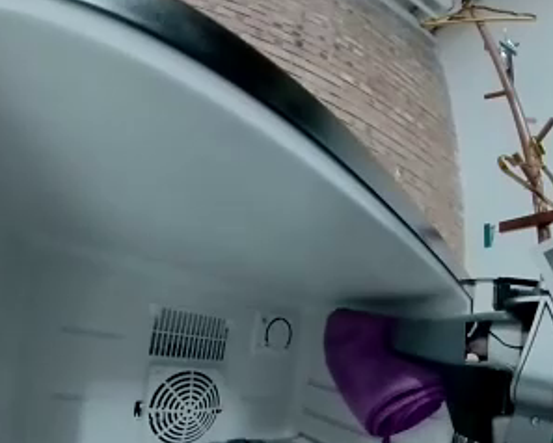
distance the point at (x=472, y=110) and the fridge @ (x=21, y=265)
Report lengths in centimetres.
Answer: My estimate is 205.4cm.
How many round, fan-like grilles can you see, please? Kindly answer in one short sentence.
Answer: There is one round, fan-like grille.
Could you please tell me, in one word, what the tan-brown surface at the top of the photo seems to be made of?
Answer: Brick
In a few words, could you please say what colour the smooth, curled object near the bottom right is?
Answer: Deep purple
